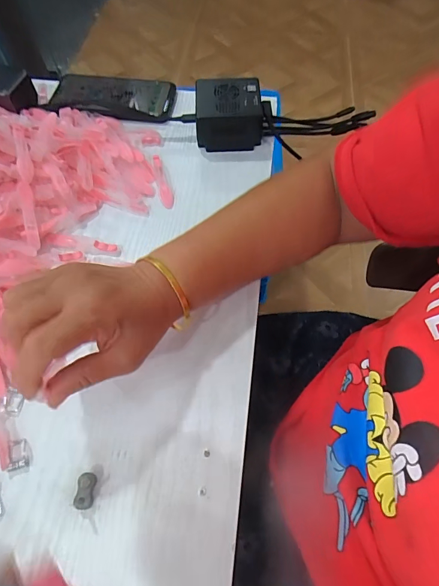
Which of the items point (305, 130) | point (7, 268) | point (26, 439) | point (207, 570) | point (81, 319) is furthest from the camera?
point (305, 130)

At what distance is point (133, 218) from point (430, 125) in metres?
0.292

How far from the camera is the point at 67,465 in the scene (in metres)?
0.299

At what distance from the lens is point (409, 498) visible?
229 millimetres

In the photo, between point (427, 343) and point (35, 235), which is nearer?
point (427, 343)

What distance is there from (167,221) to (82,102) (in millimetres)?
221

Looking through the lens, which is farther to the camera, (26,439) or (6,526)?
(26,439)

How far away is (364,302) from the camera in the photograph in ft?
3.671

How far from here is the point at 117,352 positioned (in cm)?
25.7

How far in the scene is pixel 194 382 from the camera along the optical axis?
32.9cm

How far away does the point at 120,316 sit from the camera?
0.245 meters

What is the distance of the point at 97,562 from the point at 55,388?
13.2cm

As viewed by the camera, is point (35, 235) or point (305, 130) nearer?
point (35, 235)

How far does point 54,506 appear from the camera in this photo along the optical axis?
28.7 cm

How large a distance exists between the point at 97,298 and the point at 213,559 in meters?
0.199

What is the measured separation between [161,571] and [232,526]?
0.056 meters

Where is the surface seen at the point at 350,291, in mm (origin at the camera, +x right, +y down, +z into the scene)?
(386, -5, 1106)

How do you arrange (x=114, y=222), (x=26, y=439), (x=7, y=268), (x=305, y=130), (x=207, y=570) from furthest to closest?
1. (x=305, y=130)
2. (x=114, y=222)
3. (x=7, y=268)
4. (x=26, y=439)
5. (x=207, y=570)

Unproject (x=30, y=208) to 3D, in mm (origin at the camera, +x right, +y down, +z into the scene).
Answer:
(-192, -87, 388)

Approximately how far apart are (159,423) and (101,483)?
0.059m

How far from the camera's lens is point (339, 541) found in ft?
1.063

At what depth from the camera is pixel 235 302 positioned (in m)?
0.358

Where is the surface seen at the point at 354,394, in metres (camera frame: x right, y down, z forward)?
(0.133, 0.100, 0.371)
